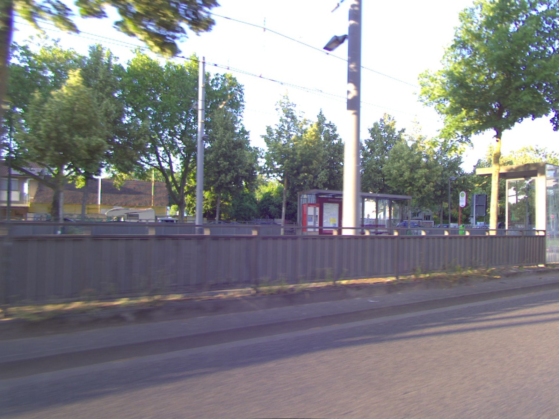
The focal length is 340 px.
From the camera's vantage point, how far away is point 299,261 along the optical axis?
5363 millimetres

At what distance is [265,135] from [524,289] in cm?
1521

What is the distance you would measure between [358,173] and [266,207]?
4979 centimetres

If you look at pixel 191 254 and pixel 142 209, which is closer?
pixel 191 254

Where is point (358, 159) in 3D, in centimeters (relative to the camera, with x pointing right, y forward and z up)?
(151, 649, 92)

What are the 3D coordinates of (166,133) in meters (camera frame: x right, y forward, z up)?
(-11.24, 34.68, 7.28)

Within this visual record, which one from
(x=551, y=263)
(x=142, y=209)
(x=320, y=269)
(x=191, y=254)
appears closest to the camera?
(x=191, y=254)

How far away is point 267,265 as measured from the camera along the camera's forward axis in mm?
5096

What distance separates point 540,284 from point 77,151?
15812 millimetres

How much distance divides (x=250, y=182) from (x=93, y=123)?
16337 millimetres

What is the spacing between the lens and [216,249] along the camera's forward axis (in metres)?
4.76

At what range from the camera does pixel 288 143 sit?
1763 centimetres

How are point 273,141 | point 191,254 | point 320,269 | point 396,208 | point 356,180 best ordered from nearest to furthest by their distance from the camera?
point 191,254, point 320,269, point 356,180, point 273,141, point 396,208

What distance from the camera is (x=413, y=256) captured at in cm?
655

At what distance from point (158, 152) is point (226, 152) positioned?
41.1 ft

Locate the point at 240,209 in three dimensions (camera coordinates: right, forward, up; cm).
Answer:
(-580, 5190, 3)

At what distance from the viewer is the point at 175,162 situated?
130 feet

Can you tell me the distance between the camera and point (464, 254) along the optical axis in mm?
7280

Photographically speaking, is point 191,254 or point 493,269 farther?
point 493,269

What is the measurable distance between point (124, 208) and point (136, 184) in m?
8.72

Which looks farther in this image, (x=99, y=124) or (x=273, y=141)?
(x=273, y=141)

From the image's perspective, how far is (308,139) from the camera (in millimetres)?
18025

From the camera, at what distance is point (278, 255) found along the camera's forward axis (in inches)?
204
